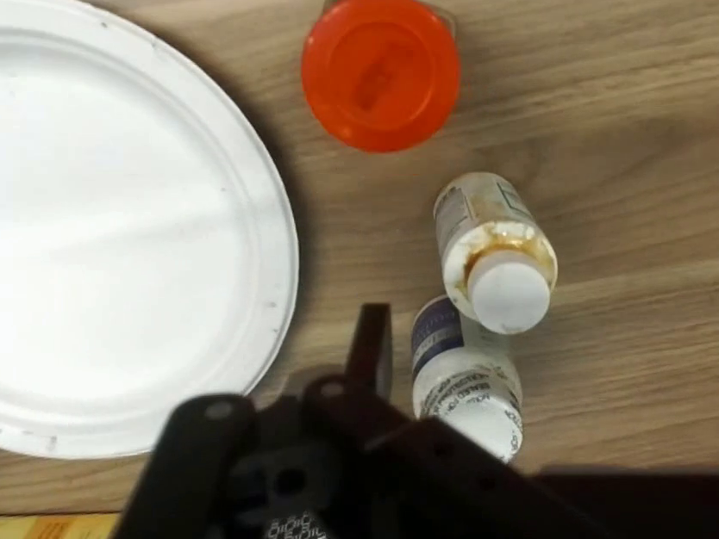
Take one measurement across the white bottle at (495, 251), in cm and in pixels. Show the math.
Real span ≈ 3.9 cm
Edges: (445, 284), (537, 225)
Span in the image = √((537 − 445)² + (284 − 225)²) = 109 px
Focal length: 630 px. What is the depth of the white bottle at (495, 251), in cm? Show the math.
Distance from the camera = focal length × real span ÷ span in the image = 630 × 3.9 ÷ 109 = 22.5 cm
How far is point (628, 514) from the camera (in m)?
0.09
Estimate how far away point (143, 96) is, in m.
0.26
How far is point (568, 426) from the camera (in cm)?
34.7
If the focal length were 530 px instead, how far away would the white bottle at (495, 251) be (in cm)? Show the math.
Distance from the camera = focal length × real span ÷ span in the image = 530 × 3.9 ÷ 109 = 19.0 cm
